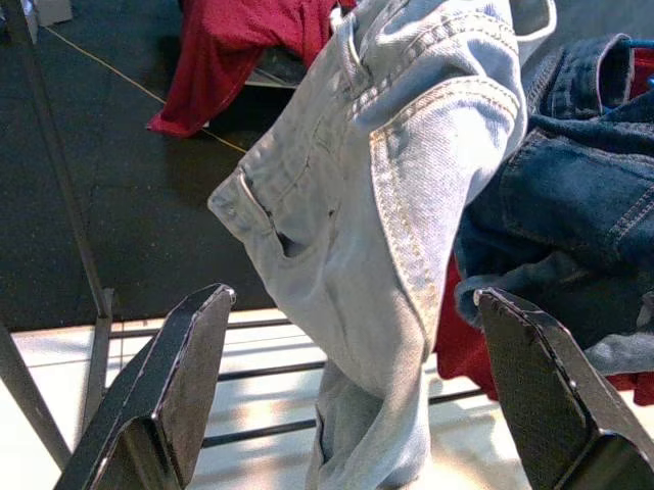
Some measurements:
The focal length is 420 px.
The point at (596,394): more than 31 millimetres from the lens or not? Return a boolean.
true
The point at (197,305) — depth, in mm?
Along the camera's viewing axis, the point at (197,305) is 94 millimetres out.
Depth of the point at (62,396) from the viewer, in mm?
The camera sees the point at (62,396) at a depth of 684 millimetres.
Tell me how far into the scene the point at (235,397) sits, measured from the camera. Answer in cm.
The distance between the lens and the point at (235,397) is 74.9 centimetres.
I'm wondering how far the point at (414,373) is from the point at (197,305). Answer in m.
The 3D distance between the point at (197,305) and the point at (414,373) comes to 0.091 metres.
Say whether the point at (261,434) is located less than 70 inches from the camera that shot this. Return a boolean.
true
